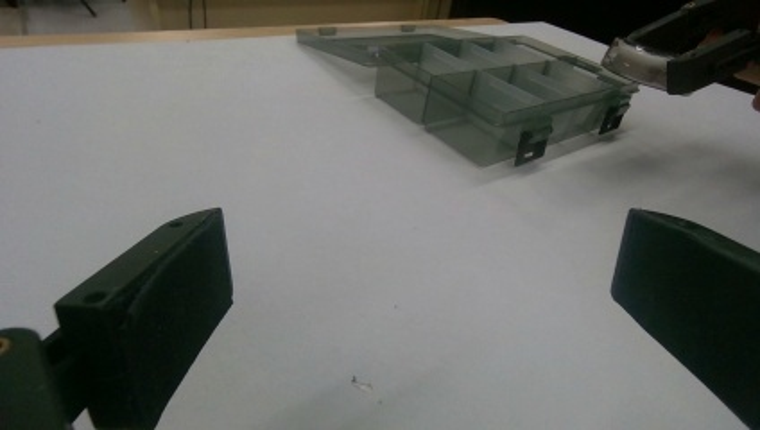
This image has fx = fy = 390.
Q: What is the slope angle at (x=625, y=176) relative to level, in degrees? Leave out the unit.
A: 0
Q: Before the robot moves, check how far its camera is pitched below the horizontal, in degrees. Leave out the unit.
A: 39
